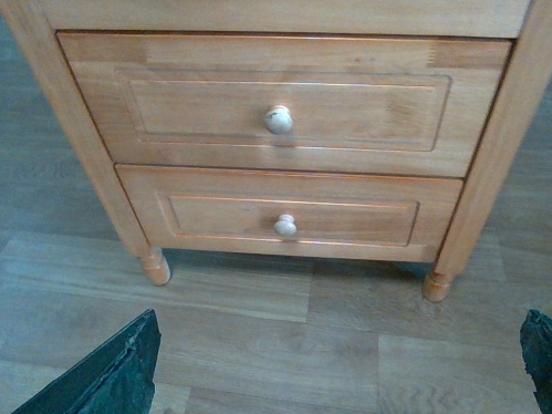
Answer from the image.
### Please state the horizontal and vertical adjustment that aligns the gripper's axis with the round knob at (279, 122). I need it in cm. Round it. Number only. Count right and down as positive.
-2, 5

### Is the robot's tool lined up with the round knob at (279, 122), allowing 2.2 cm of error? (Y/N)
N

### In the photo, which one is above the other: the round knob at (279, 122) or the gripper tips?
the round knob at (279, 122)

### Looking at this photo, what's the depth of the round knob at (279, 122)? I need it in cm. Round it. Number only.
39

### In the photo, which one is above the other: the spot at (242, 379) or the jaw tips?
the jaw tips

